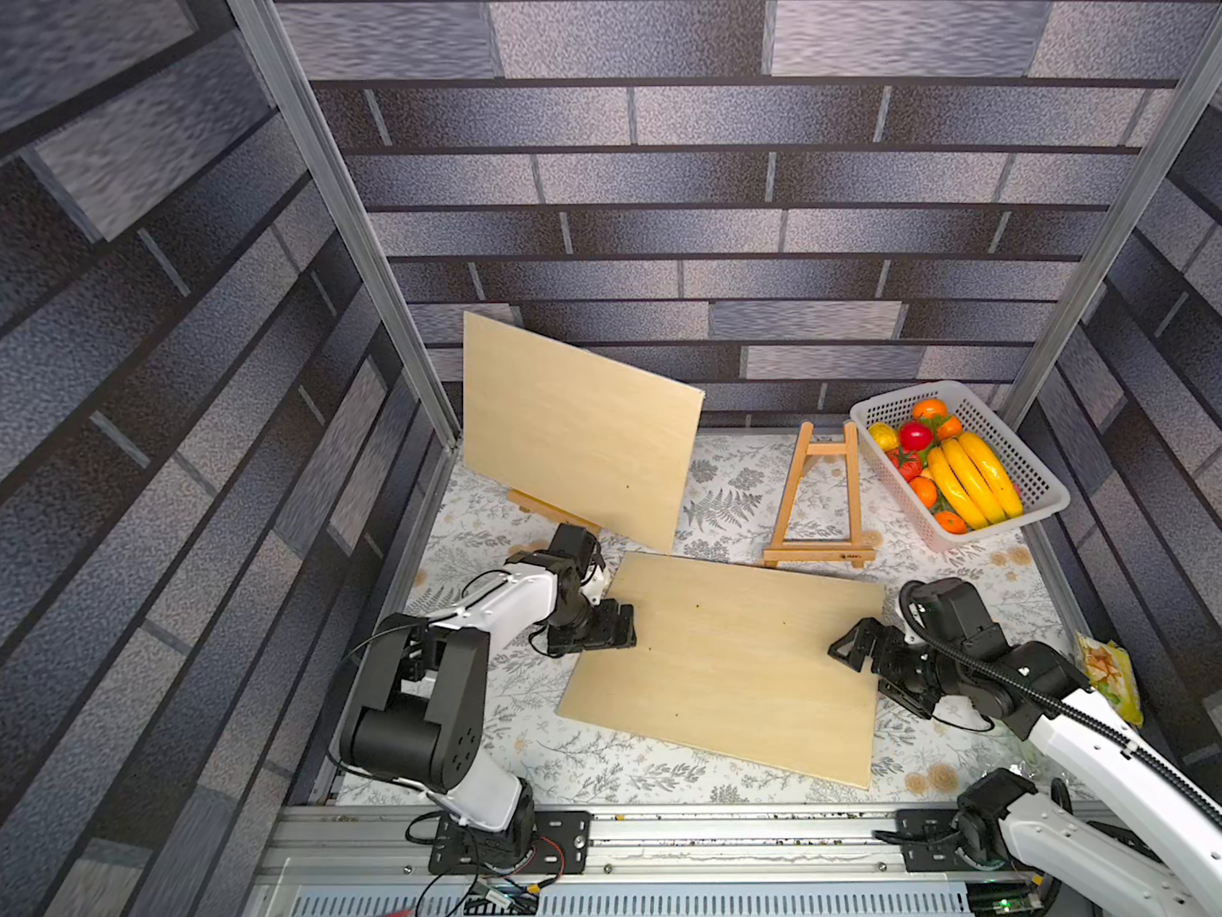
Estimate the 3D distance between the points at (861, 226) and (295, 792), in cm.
119.6
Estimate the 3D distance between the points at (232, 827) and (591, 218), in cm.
95.2
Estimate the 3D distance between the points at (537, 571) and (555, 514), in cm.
38.3
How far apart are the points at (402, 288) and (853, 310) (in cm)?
80.6
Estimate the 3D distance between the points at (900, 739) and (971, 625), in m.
0.334
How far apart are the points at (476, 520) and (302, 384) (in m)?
0.379
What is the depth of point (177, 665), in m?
0.617
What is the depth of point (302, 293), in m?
0.815
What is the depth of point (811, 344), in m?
1.119
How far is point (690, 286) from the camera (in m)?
1.023
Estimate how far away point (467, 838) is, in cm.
69.6
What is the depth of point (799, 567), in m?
1.029
